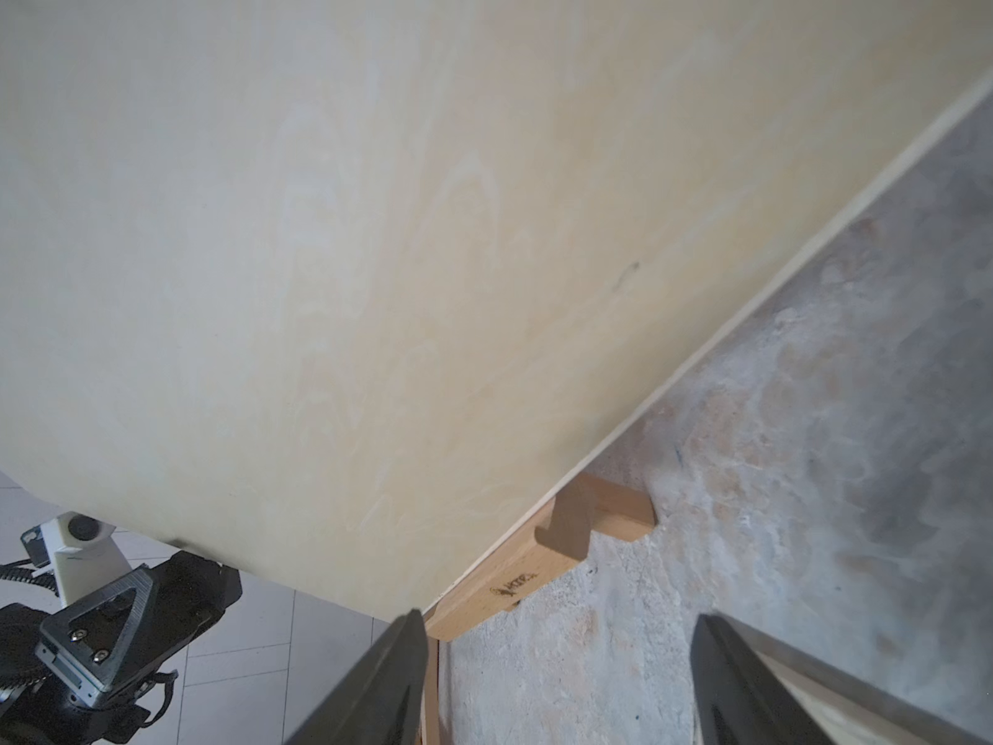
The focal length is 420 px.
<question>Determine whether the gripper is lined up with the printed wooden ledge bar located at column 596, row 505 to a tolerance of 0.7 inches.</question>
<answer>No.</answer>
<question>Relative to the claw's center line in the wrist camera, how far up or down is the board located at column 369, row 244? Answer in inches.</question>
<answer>Up by 2.9 inches.</answer>
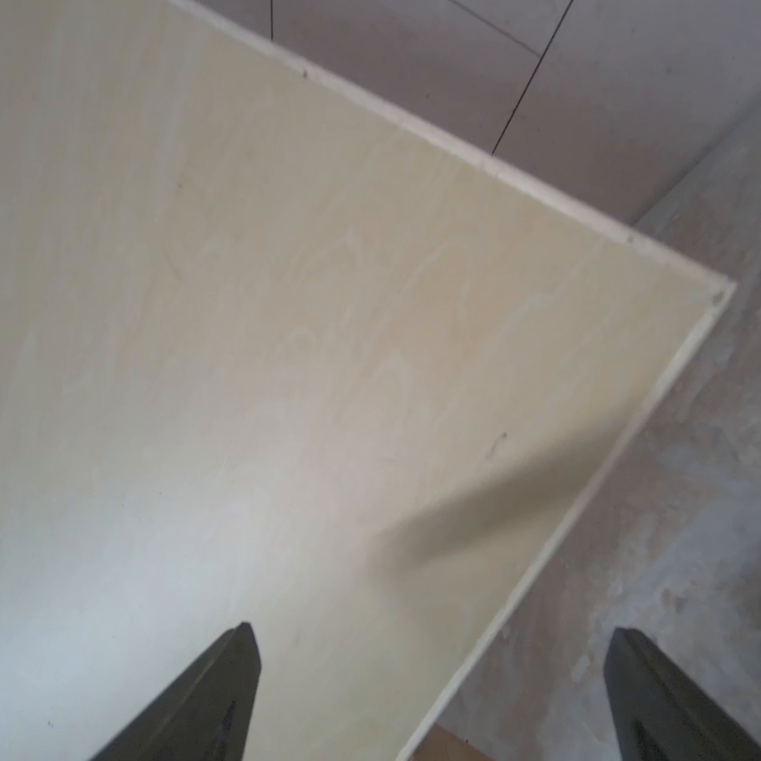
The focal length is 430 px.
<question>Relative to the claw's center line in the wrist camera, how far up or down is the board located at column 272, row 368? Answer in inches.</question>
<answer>Up by 1.4 inches.</answer>
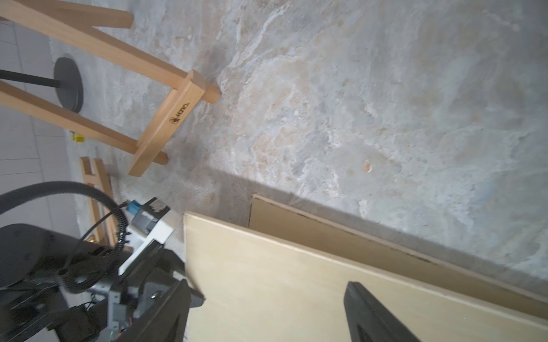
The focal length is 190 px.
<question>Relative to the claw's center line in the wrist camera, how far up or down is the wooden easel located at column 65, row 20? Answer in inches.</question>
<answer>Up by 5.1 inches.</answer>
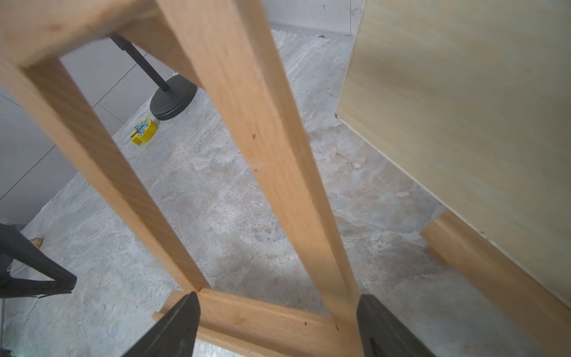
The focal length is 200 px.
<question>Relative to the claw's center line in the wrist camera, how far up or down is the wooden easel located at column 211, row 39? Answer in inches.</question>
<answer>Up by 3.8 inches.</answer>
